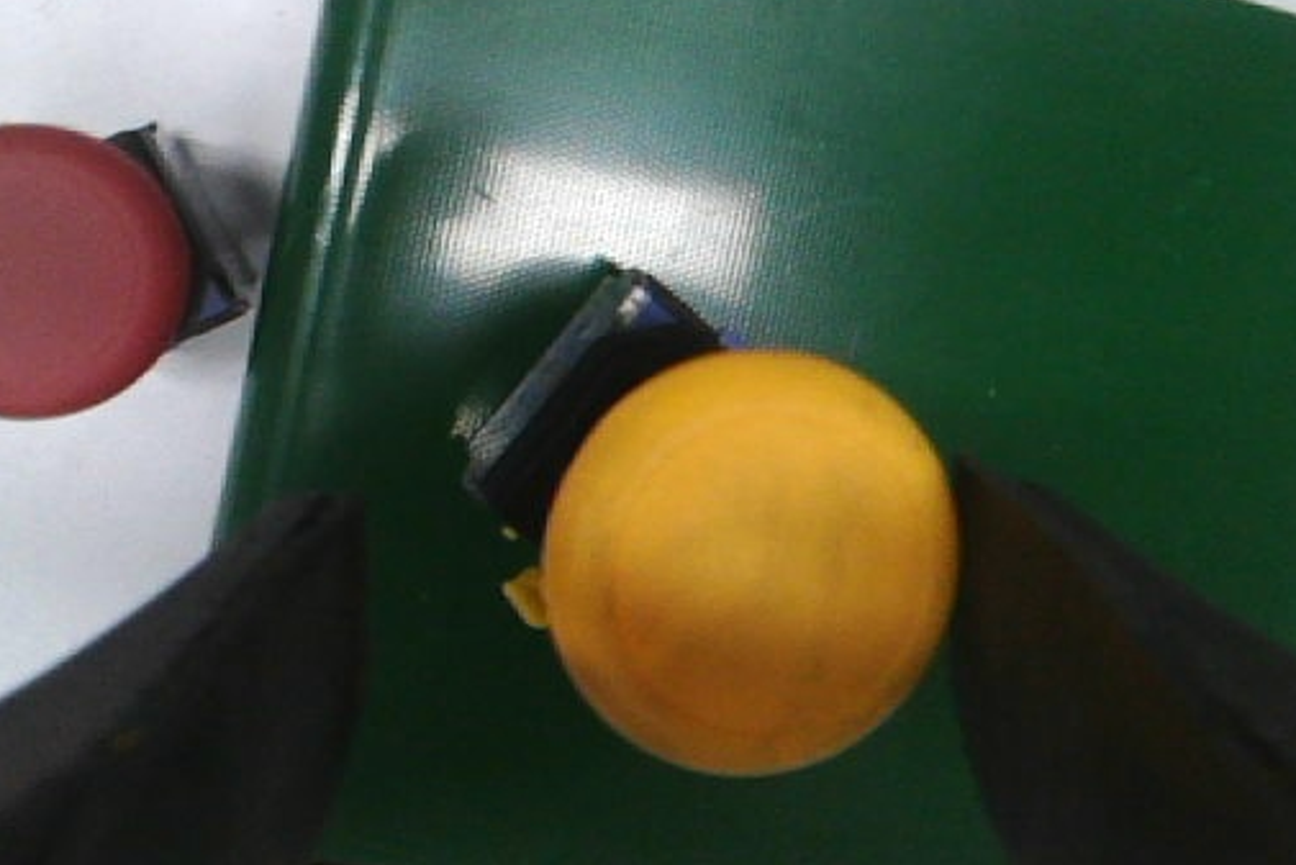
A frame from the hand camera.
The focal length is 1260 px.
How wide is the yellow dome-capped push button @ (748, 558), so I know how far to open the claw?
0.043 m
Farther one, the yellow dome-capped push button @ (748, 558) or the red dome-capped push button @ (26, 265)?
the red dome-capped push button
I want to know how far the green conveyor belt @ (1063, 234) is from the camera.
0.195 m
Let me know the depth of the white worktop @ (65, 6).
0.230 m
